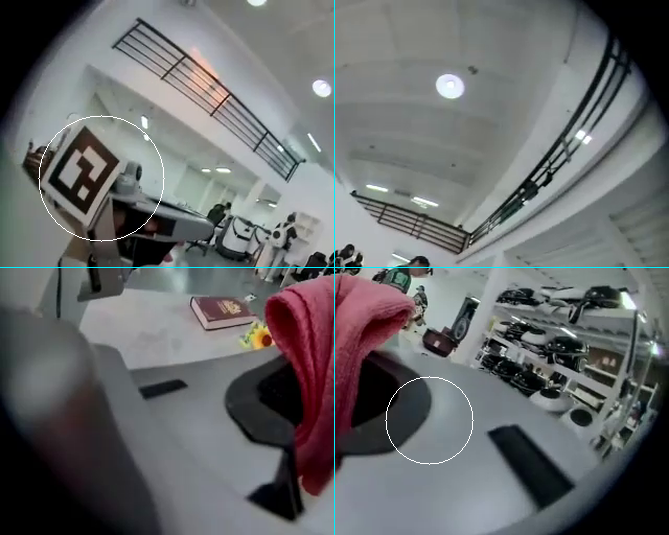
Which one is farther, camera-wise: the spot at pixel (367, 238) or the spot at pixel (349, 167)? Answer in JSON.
{"result": "spot at pixel (349, 167)"}
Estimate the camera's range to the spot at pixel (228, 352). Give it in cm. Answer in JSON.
{"result_cm": 40}
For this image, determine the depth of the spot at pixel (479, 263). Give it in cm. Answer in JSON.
{"result_cm": 269}
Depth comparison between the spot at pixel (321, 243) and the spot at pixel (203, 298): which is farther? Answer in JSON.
{"result": "spot at pixel (321, 243)"}
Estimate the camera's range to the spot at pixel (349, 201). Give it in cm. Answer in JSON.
{"result_cm": 383}
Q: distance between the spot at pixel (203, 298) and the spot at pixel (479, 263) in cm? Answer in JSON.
{"result_cm": 426}
